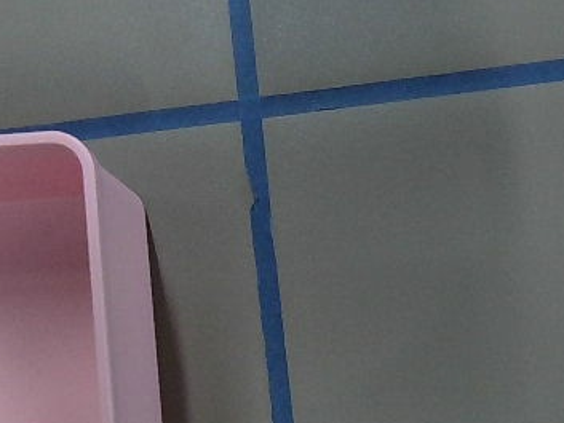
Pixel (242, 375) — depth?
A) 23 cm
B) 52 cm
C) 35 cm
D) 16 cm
C
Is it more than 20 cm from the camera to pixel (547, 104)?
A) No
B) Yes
B
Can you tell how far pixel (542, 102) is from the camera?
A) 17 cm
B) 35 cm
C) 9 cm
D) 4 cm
B
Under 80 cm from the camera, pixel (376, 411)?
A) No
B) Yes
B
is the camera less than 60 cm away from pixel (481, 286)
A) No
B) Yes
B
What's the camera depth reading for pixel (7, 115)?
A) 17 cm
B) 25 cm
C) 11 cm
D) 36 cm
D
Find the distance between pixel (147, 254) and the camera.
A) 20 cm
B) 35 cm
B
